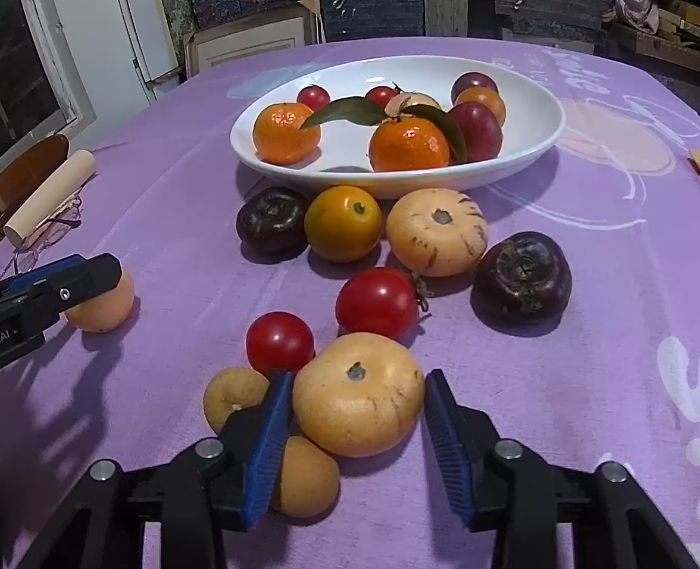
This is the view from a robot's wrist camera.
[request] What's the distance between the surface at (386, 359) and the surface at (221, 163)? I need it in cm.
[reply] Around 26.0 cm.
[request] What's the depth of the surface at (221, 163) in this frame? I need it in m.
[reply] It's about 0.301 m away.
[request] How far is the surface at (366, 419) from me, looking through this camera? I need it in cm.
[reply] Its depth is about 10.5 cm.
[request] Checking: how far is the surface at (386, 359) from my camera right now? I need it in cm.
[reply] The depth is 11.6 cm.
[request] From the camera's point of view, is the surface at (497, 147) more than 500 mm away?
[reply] no
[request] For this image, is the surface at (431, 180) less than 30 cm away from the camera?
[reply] yes
